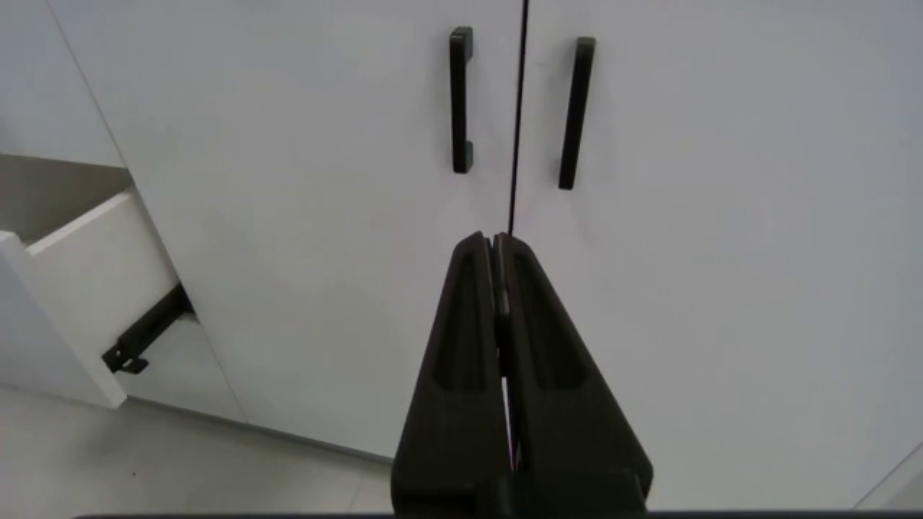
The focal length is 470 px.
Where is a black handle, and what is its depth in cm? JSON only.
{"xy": [584, 42], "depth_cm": 28.4}
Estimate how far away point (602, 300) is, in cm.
41.9
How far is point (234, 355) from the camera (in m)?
0.627
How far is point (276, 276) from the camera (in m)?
0.509
